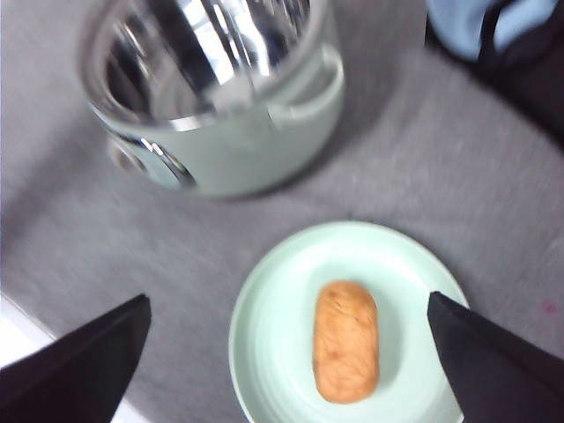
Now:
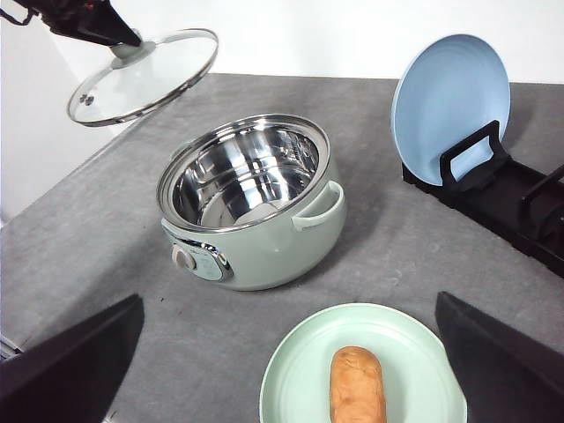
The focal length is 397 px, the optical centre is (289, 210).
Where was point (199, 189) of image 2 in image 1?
[141, 58]
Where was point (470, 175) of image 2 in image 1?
[519, 45]
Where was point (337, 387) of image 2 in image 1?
[322, 336]
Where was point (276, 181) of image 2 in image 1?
[252, 46]
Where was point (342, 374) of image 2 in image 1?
[329, 321]
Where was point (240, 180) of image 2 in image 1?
[201, 44]
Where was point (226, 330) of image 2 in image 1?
[193, 245]
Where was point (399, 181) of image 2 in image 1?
[419, 47]
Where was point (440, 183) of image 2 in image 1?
[475, 54]
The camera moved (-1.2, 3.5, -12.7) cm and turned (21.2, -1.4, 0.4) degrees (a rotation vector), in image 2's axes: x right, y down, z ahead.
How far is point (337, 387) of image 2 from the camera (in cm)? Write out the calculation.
Match in image 1: (322, 336)
Lens distortion: small
Corrected for the turn = (322, 336) rotated by (-21.2, 1.4, -0.4) degrees = (342, 530)
Disparity in y = 530 − 387 = 143 px
Pixels from centre = 530 − 210 = 320 px
Depth = (focal length × move down − pixels from centre × move ahead) ÷ disparity = (397 × 3.5 − 320 × (-12.7)) ÷ 143 = (1389.5 − (-4064)) ÷ 143 = 5453.5 ÷ 143 = 38.1 cm
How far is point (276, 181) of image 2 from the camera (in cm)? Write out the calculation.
Match in image 1: (252, 46)
Lens distortion: small
Corrected for the turn = (252, 46) rotated by (-21.2, 1.4, -0.4) degrees = (264, 202)
Disparity in y = 202 − 181 = 21 px
Pixels from centre = 202 − 210 = -8 px
Depth = (focal length × move down − pixels from centre × move ahead) ÷ disparity = (397 × 3.5 − (-8) × (-12.7)) ÷ 21 = (1389.5 − 101.6) ÷ 21 = 1287.9 ÷ 21 = 61.3 cm
